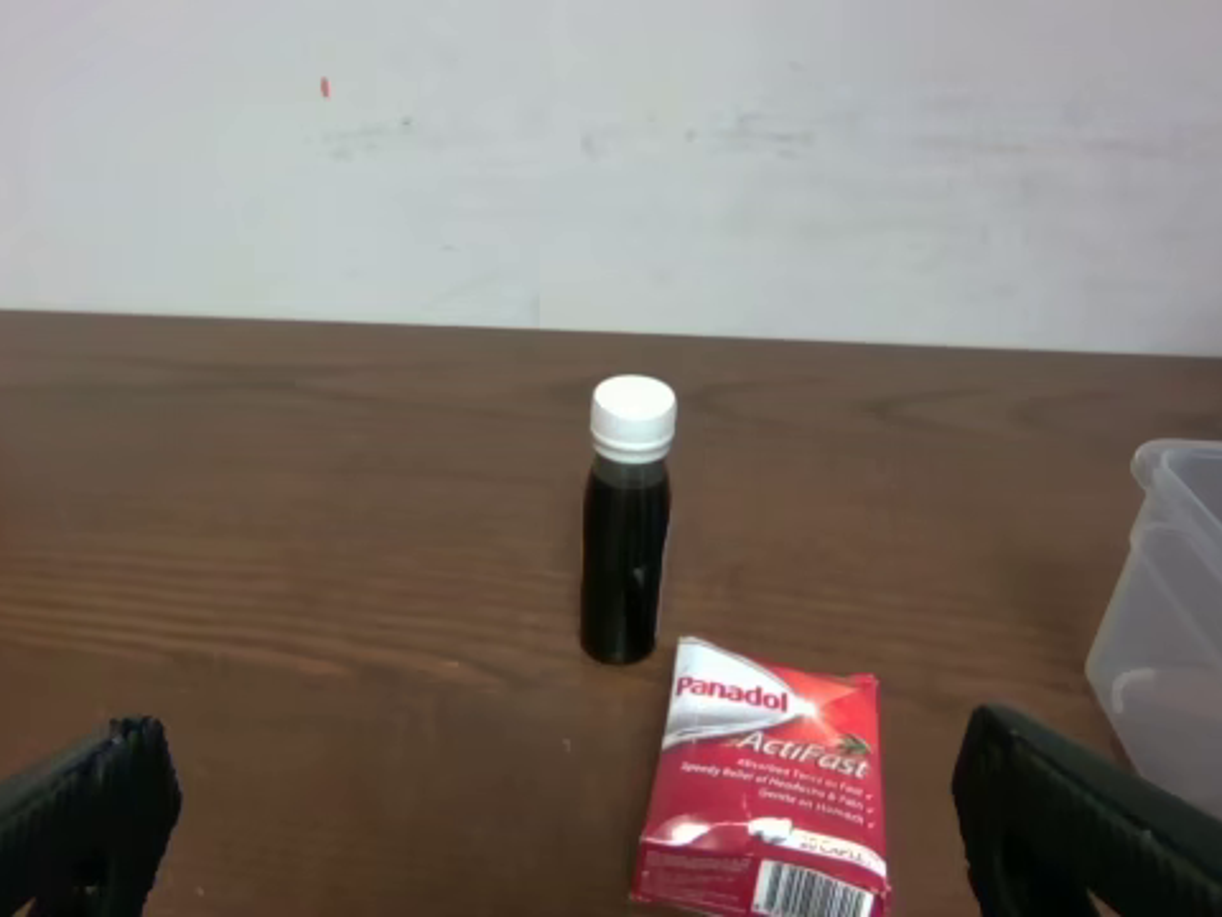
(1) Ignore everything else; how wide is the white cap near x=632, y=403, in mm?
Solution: 28 mm
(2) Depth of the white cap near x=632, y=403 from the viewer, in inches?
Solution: 11.3 in
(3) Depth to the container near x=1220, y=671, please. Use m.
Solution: 0.249 m
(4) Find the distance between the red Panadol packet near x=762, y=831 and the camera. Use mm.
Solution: 232 mm
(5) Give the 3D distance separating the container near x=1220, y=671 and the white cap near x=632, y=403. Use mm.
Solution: 199 mm
